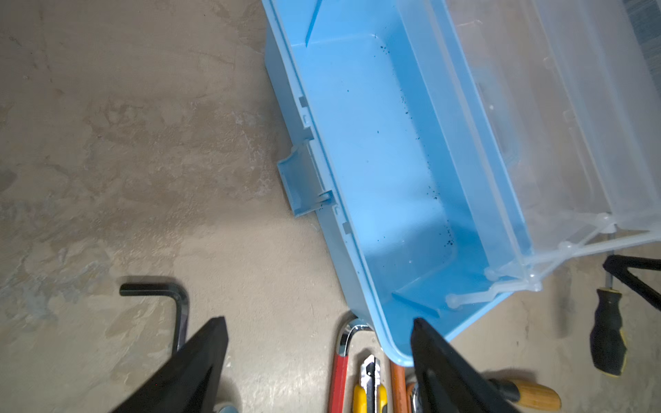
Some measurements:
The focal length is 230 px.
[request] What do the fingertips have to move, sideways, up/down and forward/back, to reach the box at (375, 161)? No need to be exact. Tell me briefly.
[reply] The move is 6 cm right, 1 cm up and 17 cm forward.
